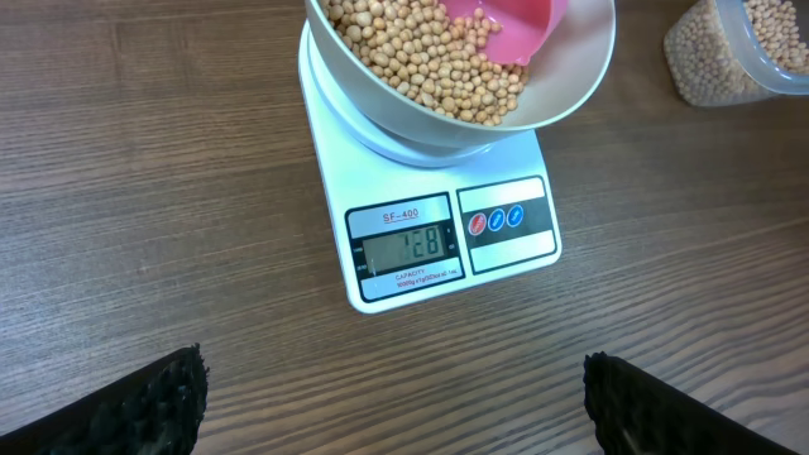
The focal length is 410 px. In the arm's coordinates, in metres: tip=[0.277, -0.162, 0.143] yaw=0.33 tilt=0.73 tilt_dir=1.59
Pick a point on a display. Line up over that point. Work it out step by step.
Display: at (397, 250)
Going straight down, the gripper lands at: (331, 343)
Offset right in the picture: about 0.035 m
Offset up in the picture: about 0.055 m
Picture right, in the arm's axes = (cos(yaw), sin(yaw)) = (cos(0.33), sin(0.33)) = (0.946, 0.324)
Picture up, in the arm's axes = (-sin(yaw), cos(yaw)) = (-0.324, 0.946)
Move = offset right * picture right + offset up * picture up = 0.035 * (0.946, 0.324) + 0.055 * (-0.324, 0.946) = (0.015, 0.063) m
New position = tip + move = (0.277, -0.162) + (0.015, 0.063) = (0.292, -0.099) m
Distance to move = sqrt(0.015^2 + 0.063^2) = 0.065 m
Lined up already (within 0.02 m)? 0.065 >= 0.02, so no
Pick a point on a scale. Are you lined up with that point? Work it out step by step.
Scale: at (445, 225)
Going straight down, the gripper lands at: (331, 343)
Offset right in the picture: about 0.065 m
Offset up in the picture: about 0.072 m
Picture right, in the arm's axes = (cos(yaw), sin(yaw)) = (cos(0.33), sin(0.33)) = (0.946, 0.324)
Picture up, in the arm's axes = (-sin(yaw), cos(yaw)) = (-0.324, 0.946)
Move = offset right * picture right + offset up * picture up = 0.065 * (0.946, 0.324) + 0.072 * (-0.324, 0.946) = (0.038, 0.089) m
New position = tip + move = (0.277, -0.162) + (0.038, 0.089) = (0.315, -0.073) m
Distance to move = sqrt(0.038^2 + 0.089^2) = 0.097 m
Lined up (within 0.02 m)? 0.097 >= 0.02, so no
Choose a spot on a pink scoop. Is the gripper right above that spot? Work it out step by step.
Pink scoop: at (529, 18)
Going straight down, the gripper lands at: (331, 343)
Offset right in the picture: about 0.089 m
Offset up in the picture: about 0.176 m
Picture right, in the arm's axes = (cos(yaw), sin(yaw)) = (cos(0.33), sin(0.33)) = (0.946, 0.324)
Picture up, in the arm's axes = (-sin(yaw), cos(yaw)) = (-0.324, 0.946)
Move = offset right * picture right + offset up * picture up = 0.089 * (0.946, 0.324) + 0.176 * (-0.324, 0.946) = (0.027, 0.195) m
New position = tip + move = (0.277, -0.162) + (0.027, 0.195) = (0.304, 0.033) m
Distance to move = sqrt(0.027^2 + 0.195^2) = 0.197 m
Lined up (within 0.02 m)? 0.197 >= 0.02, so no
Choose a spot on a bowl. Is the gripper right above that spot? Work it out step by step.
Bowl: at (569, 65)
Going straight down, the gripper lands at: (331, 343)
Offset right in the picture: about 0.115 m
Offset up in the picture: about 0.154 m
Picture right, in the arm's axes = (cos(yaw), sin(yaw)) = (cos(0.33), sin(0.33)) = (0.946, 0.324)
Picture up, in the arm's axes = (-sin(yaw), cos(yaw)) = (-0.324, 0.946)
Move = offset right * picture right + offset up * picture up = 0.115 * (0.946, 0.324) + 0.154 * (-0.324, 0.946) = (0.059, 0.183) m
New position = tip + move = (0.277, -0.162) + (0.059, 0.183) = (0.336, 0.021) m
Distance to move = sqrt(0.059^2 + 0.183^2) = 0.192 m
Lined up (within 0.02 m)? 0.192 >= 0.02, so no
